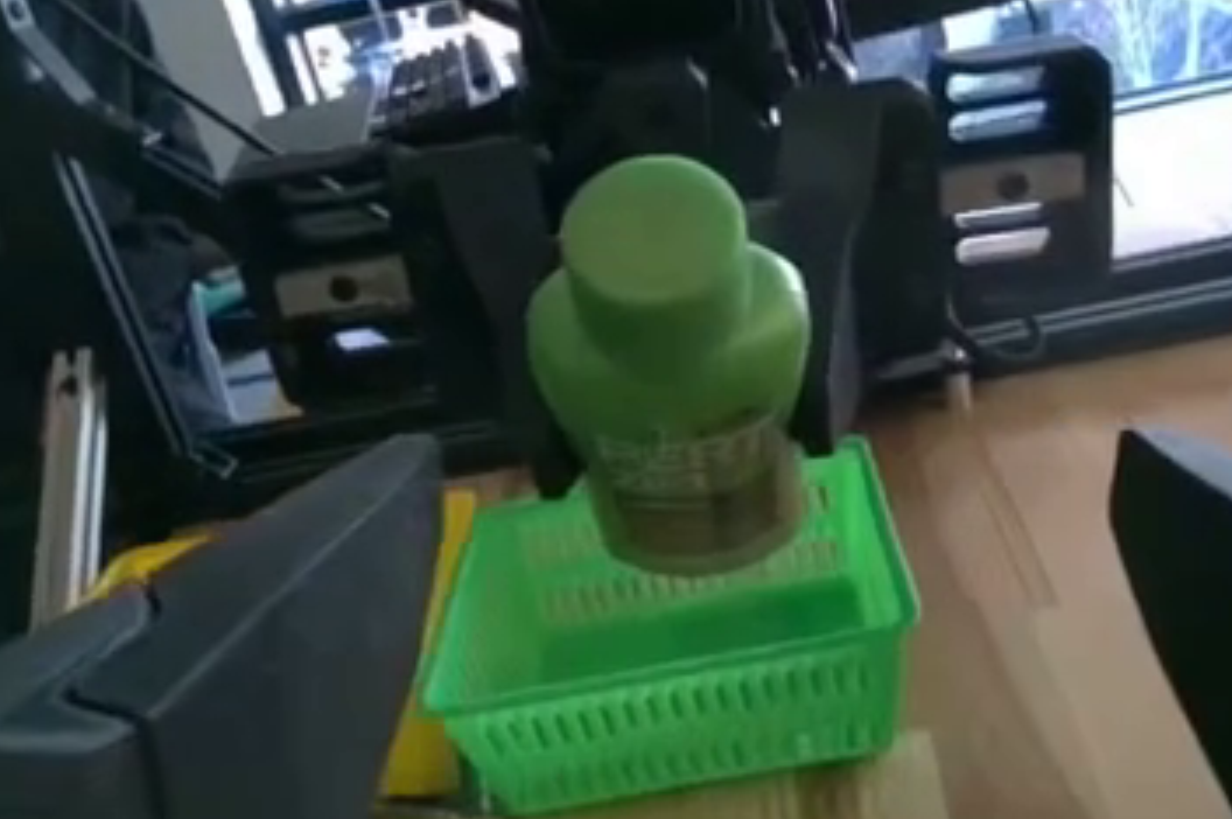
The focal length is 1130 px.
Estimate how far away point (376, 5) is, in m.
3.324
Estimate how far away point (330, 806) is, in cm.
8.1
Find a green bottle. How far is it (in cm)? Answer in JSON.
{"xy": [673, 306], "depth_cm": 13.3}
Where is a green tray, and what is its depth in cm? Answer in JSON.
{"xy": [624, 680], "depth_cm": 32.7}
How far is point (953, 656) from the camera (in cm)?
38.4
